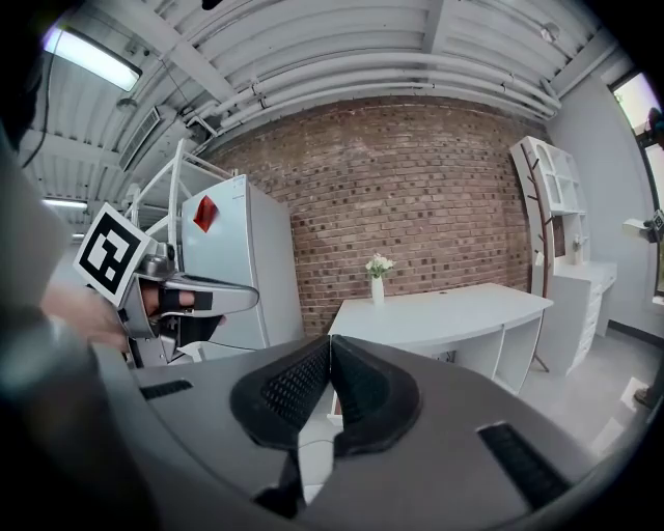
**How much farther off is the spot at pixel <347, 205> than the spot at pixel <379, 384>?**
1083mm more distance.

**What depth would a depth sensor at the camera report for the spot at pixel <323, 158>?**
Maybe 1150mm.

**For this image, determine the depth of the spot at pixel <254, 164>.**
1282mm.

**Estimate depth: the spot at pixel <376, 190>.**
The camera is 1090mm from the spot at pixel <376, 190>.

